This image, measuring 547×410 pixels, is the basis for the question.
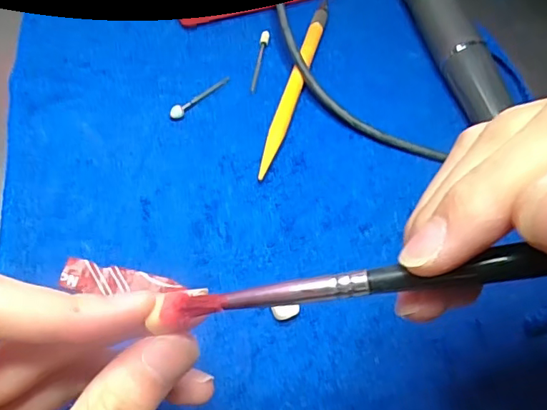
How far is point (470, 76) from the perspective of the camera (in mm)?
290

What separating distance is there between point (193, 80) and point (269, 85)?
0.138ft

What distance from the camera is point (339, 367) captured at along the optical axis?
22.2cm

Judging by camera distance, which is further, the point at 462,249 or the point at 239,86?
the point at 239,86

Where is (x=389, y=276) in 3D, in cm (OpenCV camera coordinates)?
(2.7, 1.7, 12.7)

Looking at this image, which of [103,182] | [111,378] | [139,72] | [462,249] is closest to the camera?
[462,249]

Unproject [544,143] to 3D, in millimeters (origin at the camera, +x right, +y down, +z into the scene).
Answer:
(53, -12, 107)

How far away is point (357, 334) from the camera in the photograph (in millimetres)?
230

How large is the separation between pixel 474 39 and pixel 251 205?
6.14 inches

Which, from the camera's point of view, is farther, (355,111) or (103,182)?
(355,111)

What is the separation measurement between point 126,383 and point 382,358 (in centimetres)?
11.9

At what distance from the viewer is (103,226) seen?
23.9 centimetres

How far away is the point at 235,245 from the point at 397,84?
14.0 cm

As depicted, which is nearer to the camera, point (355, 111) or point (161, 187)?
point (161, 187)

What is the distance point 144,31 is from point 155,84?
0.139 ft

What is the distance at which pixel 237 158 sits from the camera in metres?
0.267

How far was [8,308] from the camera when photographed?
0.433 feet

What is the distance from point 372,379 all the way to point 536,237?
0.137 m

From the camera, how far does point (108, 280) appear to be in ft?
0.740

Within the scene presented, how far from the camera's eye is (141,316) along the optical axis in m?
0.146

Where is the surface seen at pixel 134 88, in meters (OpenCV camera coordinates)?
(-0.076, -0.063, 0.282)

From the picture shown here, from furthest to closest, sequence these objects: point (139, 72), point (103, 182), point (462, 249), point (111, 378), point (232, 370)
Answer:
point (139, 72) > point (103, 182) > point (232, 370) > point (111, 378) > point (462, 249)

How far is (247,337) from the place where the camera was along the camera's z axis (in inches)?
8.76
